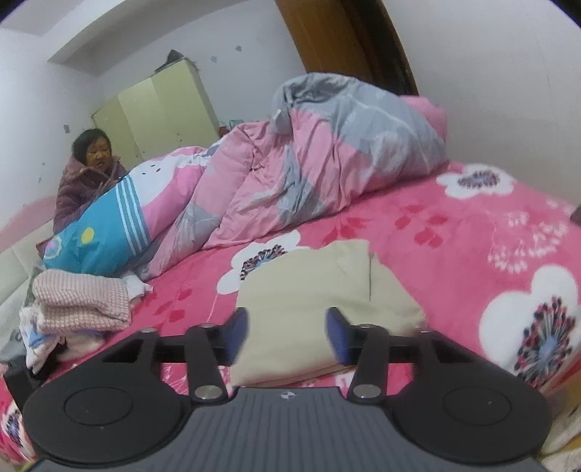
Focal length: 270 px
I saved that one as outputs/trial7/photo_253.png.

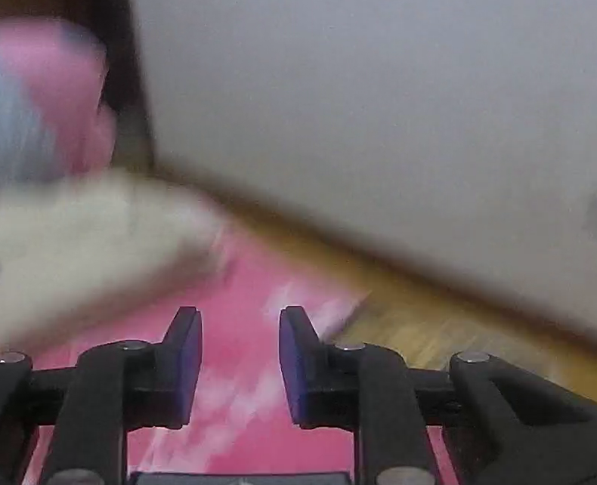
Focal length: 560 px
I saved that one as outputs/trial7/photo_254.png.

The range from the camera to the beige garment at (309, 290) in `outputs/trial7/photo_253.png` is 38 centimeters.
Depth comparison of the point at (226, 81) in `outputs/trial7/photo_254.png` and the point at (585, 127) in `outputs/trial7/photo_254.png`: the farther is the point at (226, 81) in `outputs/trial7/photo_254.png`.
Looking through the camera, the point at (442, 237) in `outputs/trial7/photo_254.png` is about 123 centimeters away.
